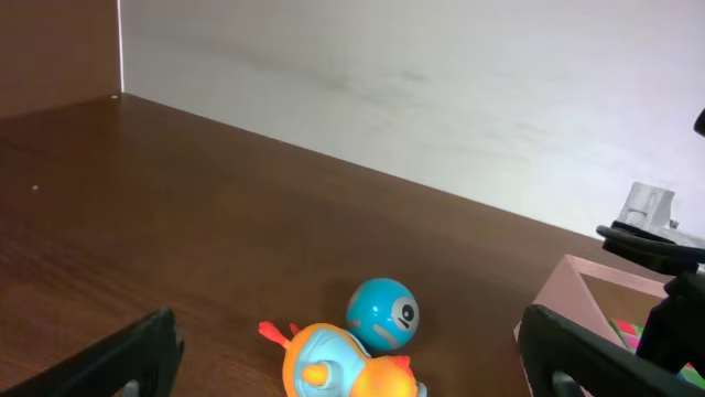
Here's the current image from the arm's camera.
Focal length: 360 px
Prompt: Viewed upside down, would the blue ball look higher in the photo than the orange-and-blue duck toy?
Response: No.

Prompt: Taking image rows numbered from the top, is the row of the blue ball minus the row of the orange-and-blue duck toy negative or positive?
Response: Negative.

